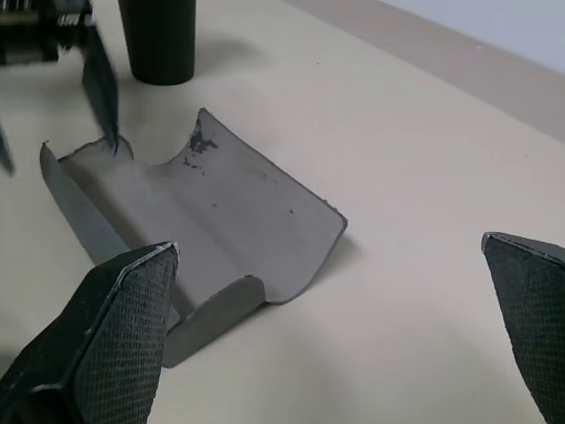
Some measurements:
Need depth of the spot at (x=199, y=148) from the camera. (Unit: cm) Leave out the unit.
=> 31.2
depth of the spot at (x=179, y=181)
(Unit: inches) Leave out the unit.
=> 11.7
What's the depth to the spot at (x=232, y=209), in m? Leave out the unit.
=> 0.272
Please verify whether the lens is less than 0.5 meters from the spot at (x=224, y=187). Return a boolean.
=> true
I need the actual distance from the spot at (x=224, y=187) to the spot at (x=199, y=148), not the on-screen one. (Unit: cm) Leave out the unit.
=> 4.4
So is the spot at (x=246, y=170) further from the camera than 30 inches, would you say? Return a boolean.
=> false
